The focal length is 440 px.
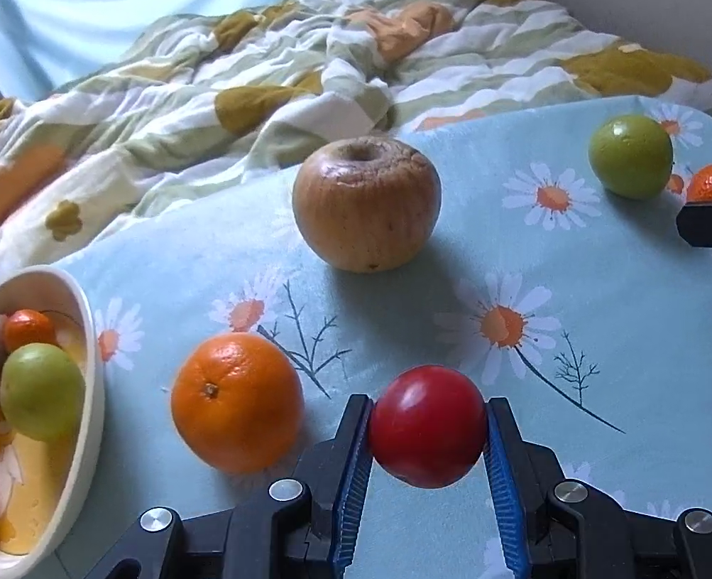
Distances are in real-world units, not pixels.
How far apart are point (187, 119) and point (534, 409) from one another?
659 millimetres

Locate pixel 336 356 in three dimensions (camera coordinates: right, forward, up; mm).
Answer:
(-10, 210, -32)

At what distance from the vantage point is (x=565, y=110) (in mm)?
296

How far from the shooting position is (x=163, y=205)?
0.563 m

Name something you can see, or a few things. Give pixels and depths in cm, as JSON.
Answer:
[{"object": "red tomato", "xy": [427, 425], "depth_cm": 10.1}, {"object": "green apple", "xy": [632, 156], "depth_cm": 20.6}, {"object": "daisy tablecloth", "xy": [610, 304], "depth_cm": 19.9}, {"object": "wrinkled brown apple", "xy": [367, 204], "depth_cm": 18.5}, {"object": "large orange", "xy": [238, 403], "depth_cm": 15.7}, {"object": "cream bowl", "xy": [81, 375], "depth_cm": 20.2}]

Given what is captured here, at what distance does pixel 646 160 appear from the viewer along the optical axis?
20.3cm

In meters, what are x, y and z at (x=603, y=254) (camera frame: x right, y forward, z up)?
(0.137, 0.217, 0.020)

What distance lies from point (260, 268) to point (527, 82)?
52.7 centimetres

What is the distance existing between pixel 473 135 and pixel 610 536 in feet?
0.920

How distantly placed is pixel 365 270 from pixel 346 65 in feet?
1.697

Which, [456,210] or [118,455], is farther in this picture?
[456,210]

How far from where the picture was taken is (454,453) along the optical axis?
0.101 metres

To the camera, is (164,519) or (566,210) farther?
(566,210)

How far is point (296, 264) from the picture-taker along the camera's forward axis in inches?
9.70

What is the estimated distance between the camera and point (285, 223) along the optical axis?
26.7cm

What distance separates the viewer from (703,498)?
0.134m

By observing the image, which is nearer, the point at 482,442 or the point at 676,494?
the point at 482,442

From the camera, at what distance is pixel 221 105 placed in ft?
2.049
